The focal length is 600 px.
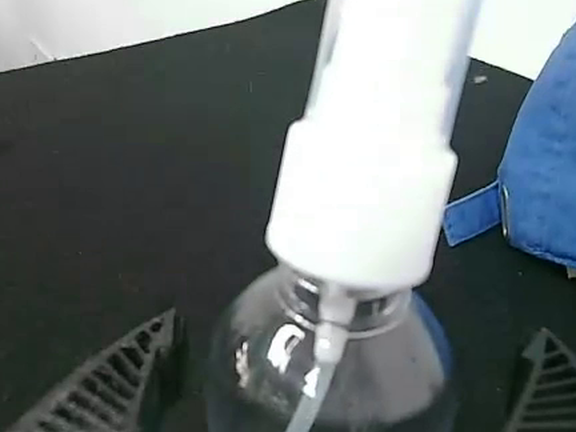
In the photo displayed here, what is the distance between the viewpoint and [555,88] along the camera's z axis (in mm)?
254

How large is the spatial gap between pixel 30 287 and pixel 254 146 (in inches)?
5.08

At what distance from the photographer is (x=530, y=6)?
427 millimetres

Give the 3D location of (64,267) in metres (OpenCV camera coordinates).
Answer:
(-0.083, 0.019, 0.219)

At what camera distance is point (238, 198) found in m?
0.263

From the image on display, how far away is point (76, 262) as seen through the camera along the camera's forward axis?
0.728ft

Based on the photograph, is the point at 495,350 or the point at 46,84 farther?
the point at 46,84

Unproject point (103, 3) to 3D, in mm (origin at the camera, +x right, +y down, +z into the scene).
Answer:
(-244, -281, 788)

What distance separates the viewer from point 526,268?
0.261 meters

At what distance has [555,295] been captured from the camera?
0.248 m

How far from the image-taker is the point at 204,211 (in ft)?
0.832

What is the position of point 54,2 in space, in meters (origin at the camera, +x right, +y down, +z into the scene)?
(-0.359, -0.329, 0.910)

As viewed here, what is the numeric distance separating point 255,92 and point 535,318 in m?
0.186

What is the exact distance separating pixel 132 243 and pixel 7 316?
0.054 m

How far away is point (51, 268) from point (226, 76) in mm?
175

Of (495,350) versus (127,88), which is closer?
(495,350)

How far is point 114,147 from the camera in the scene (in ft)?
0.939

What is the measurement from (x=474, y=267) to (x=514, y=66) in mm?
251

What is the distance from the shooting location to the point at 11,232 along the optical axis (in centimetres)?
23.3

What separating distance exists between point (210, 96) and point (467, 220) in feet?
0.493
